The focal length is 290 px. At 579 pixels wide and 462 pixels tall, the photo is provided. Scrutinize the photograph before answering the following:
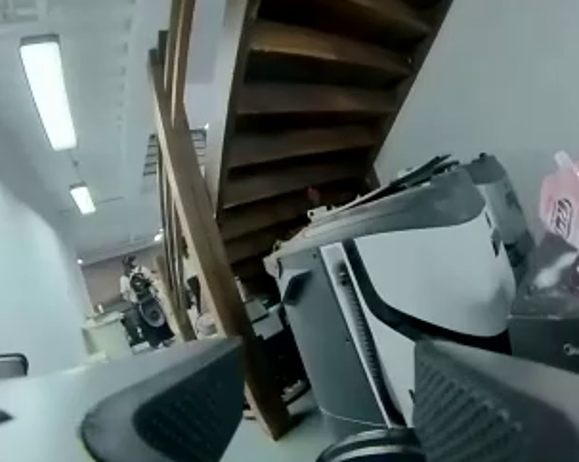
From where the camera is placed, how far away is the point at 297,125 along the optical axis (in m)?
1.532

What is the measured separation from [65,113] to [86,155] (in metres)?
1.487

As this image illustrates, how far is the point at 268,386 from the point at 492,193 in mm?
1510

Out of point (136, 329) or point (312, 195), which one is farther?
point (136, 329)

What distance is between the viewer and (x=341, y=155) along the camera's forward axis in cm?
200.8

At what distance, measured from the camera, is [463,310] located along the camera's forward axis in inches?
22.50

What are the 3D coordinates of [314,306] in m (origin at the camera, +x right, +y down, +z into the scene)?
(0.069, 0.220, 0.828)

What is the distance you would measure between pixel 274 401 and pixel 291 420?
0.190 metres

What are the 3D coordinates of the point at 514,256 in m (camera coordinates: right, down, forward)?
(0.996, 0.136, 1.060)

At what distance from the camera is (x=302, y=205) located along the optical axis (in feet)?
6.619

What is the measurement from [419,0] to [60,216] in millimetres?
5405

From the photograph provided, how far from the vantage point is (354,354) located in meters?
0.752

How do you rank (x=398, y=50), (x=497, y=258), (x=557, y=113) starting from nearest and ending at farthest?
1. (x=497, y=258)
2. (x=557, y=113)
3. (x=398, y=50)

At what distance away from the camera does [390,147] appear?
1.889 m

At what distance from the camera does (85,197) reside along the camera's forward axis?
3.161 m

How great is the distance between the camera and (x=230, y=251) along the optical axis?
193.2 centimetres

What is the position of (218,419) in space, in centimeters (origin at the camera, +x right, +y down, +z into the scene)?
(-2.4, 6.1, 8.6)

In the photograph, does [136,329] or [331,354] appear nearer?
[331,354]

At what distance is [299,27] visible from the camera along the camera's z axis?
42.15 inches

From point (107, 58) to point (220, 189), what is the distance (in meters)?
1.384

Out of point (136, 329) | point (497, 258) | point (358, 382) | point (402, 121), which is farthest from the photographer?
point (136, 329)

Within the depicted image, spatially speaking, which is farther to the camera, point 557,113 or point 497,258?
point 557,113

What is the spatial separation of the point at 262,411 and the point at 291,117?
5.293ft
